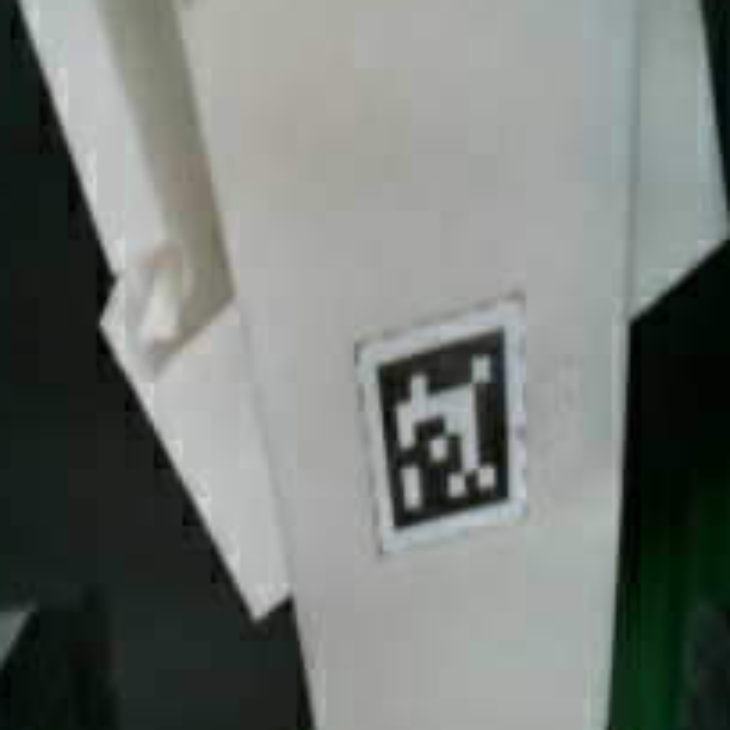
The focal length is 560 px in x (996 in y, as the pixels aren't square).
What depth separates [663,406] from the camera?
30.4 cm

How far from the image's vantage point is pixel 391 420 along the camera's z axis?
90 millimetres

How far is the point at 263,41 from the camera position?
0.235 feet

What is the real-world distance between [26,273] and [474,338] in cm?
24.2

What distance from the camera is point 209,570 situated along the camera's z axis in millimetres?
317

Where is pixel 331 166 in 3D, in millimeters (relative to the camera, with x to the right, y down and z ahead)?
(-5, -15, 77)

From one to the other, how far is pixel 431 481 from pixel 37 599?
0.984ft

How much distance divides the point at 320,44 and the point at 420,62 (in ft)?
0.043

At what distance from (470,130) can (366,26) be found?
0.053 feet

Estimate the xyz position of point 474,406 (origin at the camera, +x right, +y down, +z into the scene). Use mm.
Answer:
(17, 4, 90)

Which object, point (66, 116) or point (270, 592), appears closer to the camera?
point (66, 116)

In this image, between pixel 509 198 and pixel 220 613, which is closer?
pixel 509 198

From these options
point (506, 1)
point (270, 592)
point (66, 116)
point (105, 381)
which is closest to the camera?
point (506, 1)

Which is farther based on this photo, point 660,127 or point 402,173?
point 660,127

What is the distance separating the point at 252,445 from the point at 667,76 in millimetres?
95

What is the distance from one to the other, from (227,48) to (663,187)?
0.295 feet

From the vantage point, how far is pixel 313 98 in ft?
0.243

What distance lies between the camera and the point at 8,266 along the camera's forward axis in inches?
10.03

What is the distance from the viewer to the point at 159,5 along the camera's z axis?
113mm

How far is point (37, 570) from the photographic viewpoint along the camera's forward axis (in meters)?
0.309

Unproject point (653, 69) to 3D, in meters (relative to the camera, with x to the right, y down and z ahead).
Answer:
(0.055, -0.032, 0.108)

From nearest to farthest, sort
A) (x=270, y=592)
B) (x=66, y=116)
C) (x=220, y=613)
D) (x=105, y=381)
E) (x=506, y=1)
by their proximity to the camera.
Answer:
1. (x=506, y=1)
2. (x=66, y=116)
3. (x=270, y=592)
4. (x=105, y=381)
5. (x=220, y=613)

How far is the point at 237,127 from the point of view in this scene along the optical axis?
75mm
